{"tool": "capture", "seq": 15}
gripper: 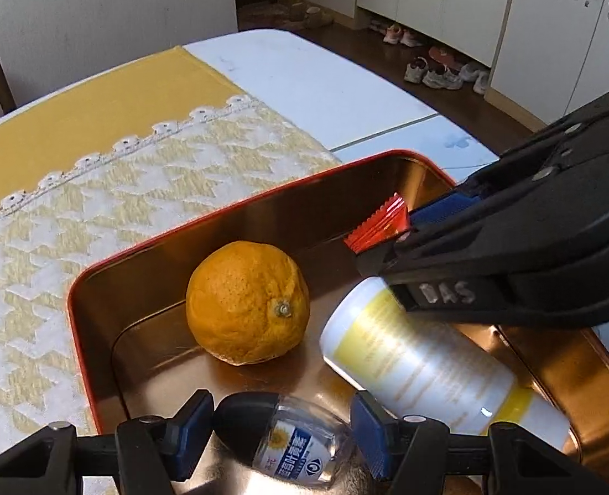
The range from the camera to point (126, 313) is 18.1 cm.
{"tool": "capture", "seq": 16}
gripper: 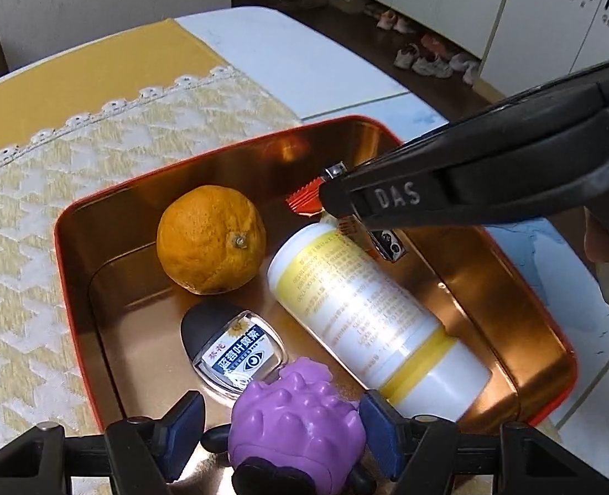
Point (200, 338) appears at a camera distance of 18.2 cm.
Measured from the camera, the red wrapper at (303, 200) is 23.3 cm away.
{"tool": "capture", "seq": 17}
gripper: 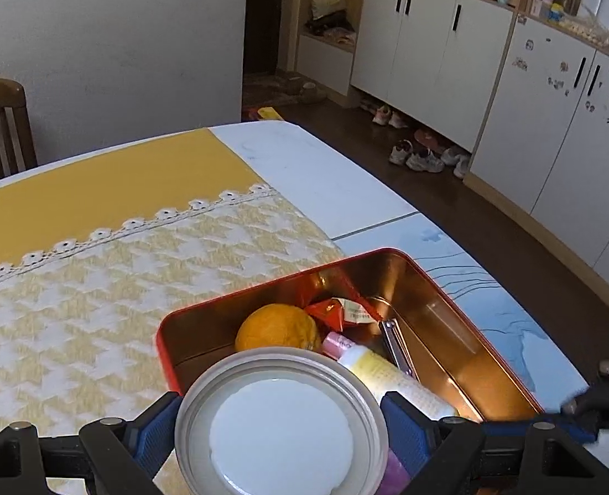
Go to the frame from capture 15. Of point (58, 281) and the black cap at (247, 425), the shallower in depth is the black cap at (247, 425).
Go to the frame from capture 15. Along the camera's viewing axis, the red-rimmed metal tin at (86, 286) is 15.4 cm out.
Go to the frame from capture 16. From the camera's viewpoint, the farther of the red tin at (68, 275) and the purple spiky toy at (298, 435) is the red tin.
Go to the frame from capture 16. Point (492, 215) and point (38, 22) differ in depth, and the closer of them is point (492, 215).
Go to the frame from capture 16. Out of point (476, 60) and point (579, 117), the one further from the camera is point (476, 60).
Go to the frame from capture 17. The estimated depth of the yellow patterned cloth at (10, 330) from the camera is 27.0 cm.
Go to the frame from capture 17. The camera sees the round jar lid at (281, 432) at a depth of 12.8 cm.
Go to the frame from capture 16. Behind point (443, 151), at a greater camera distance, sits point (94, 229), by 8.7 cm.
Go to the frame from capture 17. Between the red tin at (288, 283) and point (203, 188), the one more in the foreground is the red tin at (288, 283).
